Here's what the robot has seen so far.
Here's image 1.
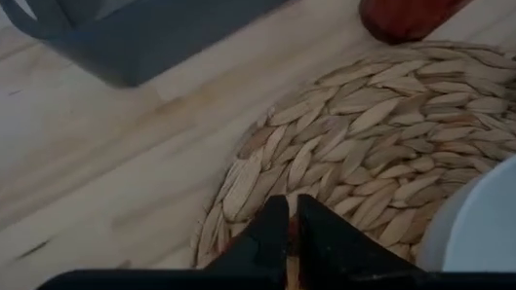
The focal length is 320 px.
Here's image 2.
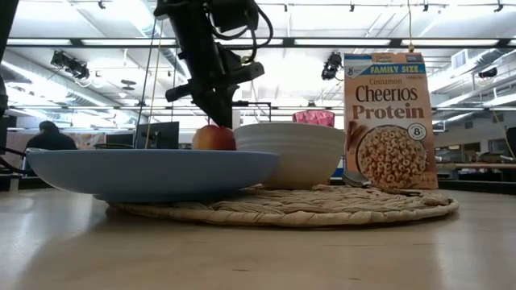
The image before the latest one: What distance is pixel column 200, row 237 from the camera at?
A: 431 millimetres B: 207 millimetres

B: 207 millimetres

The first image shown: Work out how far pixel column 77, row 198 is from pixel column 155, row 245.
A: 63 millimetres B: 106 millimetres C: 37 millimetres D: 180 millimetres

A: 63 millimetres

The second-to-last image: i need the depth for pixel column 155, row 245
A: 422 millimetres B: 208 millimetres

B: 208 millimetres

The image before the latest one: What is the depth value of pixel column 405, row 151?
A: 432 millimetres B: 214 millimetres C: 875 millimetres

B: 214 millimetres

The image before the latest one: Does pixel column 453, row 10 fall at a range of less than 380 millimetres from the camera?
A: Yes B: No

A: Yes

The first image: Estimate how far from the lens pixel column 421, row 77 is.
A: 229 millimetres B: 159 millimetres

A: 229 millimetres

